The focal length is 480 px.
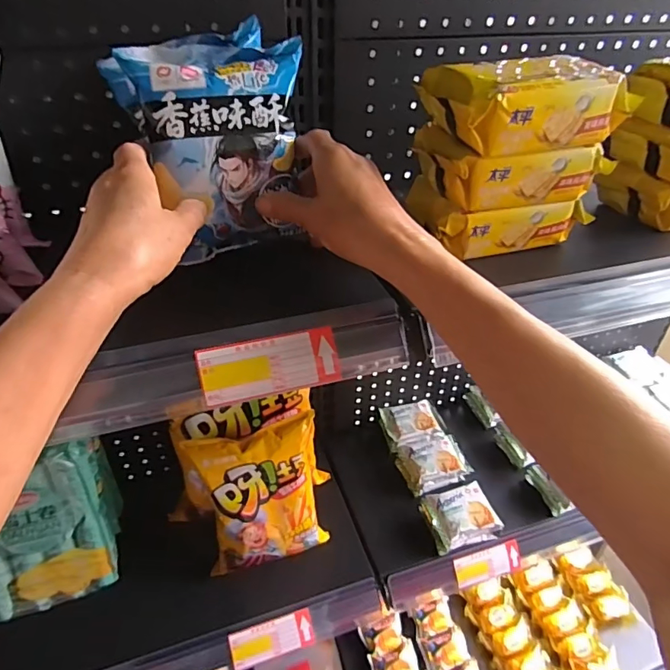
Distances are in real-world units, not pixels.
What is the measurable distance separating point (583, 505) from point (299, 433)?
1.099 feet

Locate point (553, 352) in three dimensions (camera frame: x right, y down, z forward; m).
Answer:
(0.121, 0.009, 0.267)

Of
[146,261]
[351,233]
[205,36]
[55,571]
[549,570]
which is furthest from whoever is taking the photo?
[549,570]

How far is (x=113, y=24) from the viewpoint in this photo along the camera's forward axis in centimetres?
39.9

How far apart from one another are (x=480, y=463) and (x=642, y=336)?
1.362 feet

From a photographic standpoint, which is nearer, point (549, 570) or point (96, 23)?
point (96, 23)

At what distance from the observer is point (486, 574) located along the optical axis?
0.620 meters

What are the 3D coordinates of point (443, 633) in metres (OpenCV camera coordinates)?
(0.231, 0.635, 1.030)

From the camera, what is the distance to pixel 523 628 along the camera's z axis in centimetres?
101.8

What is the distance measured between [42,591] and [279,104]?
0.566 metres

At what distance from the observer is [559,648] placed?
0.995 m

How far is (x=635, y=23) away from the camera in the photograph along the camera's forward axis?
52.5 cm

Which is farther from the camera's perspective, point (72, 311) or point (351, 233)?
point (351, 233)

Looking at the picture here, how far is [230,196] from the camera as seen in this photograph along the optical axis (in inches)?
15.12

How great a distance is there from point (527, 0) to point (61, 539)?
29.28 inches

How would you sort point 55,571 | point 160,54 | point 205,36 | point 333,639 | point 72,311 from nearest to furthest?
point 72,311, point 160,54, point 205,36, point 55,571, point 333,639

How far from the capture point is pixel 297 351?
0.334 m

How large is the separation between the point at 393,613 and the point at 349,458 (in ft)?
1.745

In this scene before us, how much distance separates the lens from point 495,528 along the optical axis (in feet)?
2.036

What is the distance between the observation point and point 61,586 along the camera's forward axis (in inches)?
21.44

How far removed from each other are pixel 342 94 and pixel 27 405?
0.409 meters

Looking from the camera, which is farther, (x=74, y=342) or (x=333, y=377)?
(x=333, y=377)

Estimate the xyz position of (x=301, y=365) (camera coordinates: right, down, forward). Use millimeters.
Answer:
(-23, 21, 333)
